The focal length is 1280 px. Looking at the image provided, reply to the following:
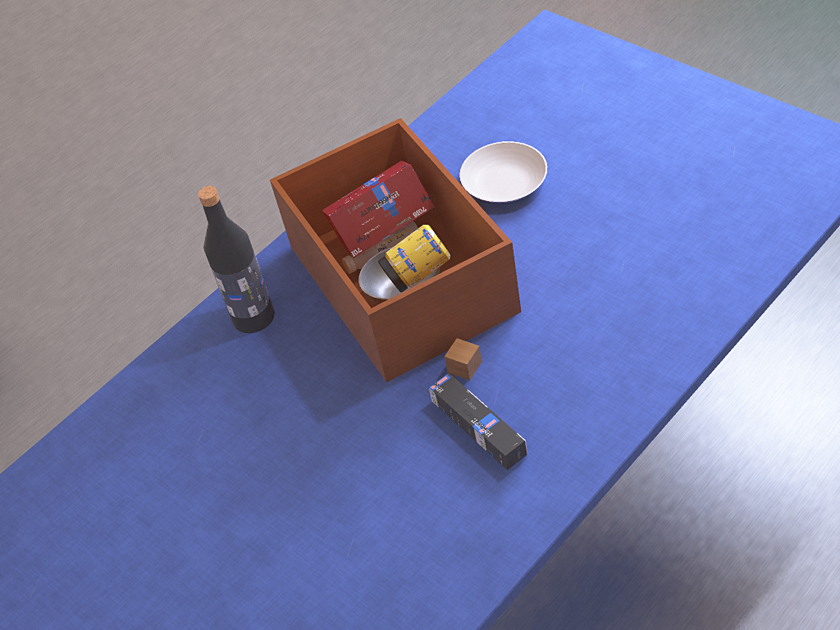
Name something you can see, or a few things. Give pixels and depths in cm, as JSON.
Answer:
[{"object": "jar", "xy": [414, 258], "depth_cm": 207.1}, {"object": "bottle", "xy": [235, 267], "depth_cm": 210.0}]

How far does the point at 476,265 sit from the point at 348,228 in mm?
272

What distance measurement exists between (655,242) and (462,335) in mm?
385

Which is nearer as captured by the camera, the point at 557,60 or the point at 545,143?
the point at 545,143

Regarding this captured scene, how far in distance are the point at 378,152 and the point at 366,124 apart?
4.106 feet

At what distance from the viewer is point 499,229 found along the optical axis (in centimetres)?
206.0

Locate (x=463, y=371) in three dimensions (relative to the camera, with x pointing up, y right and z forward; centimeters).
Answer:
(-9.1, 7.1, 207.2)

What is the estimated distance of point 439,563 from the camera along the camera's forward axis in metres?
1.87

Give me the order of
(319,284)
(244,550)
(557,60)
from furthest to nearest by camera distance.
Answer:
(557,60), (319,284), (244,550)

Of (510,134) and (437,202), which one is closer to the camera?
(437,202)

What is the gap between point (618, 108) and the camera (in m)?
2.46

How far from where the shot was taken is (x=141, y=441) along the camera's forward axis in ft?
6.89

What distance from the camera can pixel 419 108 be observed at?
352.6cm

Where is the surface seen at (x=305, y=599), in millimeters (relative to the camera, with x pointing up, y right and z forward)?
(-413, -166, 1864)

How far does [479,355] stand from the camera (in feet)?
6.85

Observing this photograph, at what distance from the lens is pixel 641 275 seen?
2.18 m

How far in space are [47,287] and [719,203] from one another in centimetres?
179.5

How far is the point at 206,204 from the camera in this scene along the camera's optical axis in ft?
6.63
